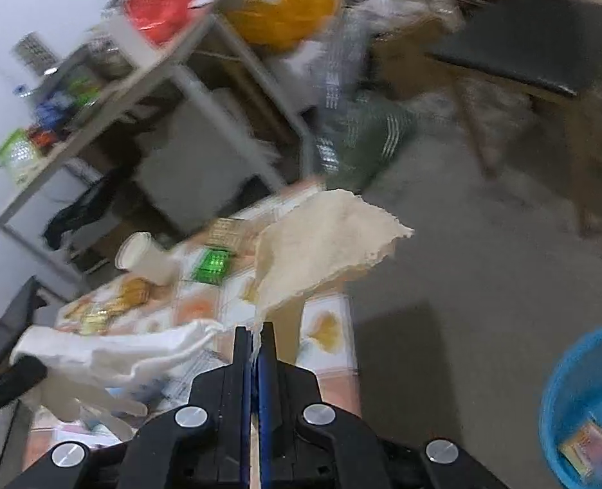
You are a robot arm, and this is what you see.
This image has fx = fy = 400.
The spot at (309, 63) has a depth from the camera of 155 centimetres.
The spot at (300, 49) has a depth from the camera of 161 centimetres.
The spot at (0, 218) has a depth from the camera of 121 centimetres.
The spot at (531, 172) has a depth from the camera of 94 centimetres.
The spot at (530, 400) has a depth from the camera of 63 centimetres.
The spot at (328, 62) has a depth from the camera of 136 centimetres.
